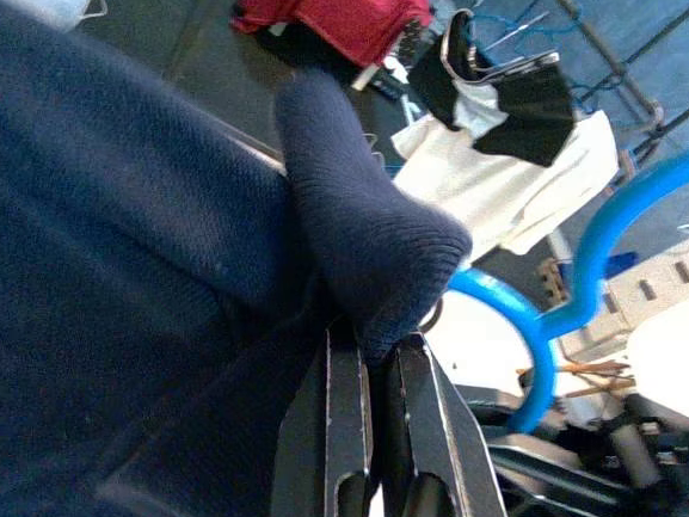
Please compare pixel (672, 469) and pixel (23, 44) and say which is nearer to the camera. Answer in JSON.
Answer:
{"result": "pixel (23, 44)"}
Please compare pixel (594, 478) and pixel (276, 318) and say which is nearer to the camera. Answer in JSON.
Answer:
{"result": "pixel (276, 318)"}
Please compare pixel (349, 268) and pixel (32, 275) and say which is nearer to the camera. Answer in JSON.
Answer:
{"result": "pixel (349, 268)"}
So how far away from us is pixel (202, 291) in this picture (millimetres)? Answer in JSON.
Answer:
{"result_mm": 110}
